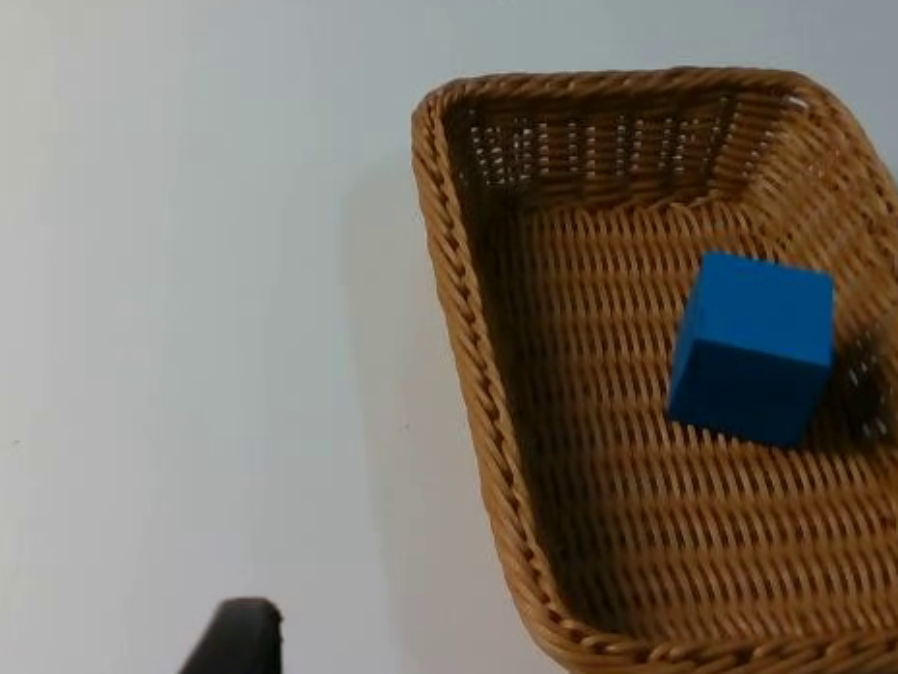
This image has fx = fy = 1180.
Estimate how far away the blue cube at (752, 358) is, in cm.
46.4
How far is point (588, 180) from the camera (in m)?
0.566
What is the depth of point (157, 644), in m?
0.423
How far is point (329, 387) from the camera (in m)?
0.502
